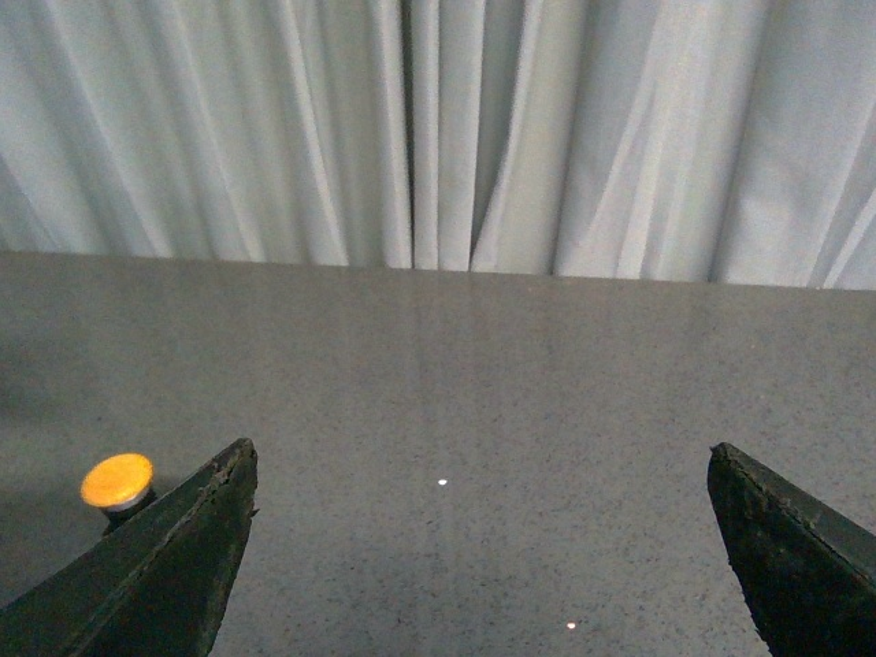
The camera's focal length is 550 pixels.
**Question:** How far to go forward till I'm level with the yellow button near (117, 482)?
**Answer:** 14.8cm.

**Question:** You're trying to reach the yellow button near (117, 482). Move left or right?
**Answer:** Easy: left.

